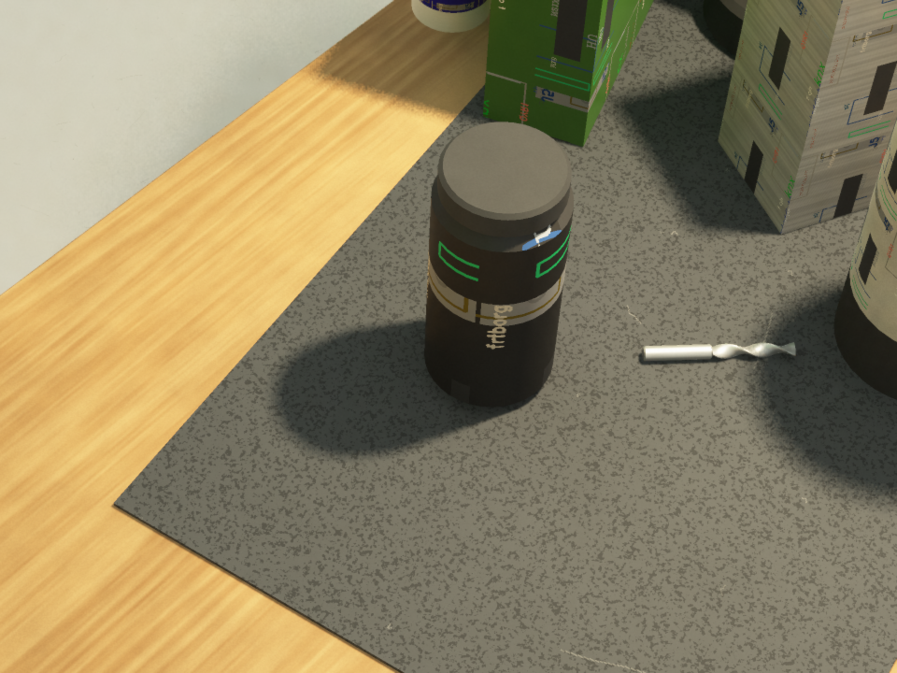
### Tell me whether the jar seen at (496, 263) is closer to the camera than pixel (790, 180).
Yes

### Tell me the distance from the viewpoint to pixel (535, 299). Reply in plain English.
That's 33.8 inches.

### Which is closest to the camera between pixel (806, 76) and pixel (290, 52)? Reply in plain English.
Should be pixel (806, 76).

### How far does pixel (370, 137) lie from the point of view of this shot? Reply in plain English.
It's roughly 40.7 inches from the lens.

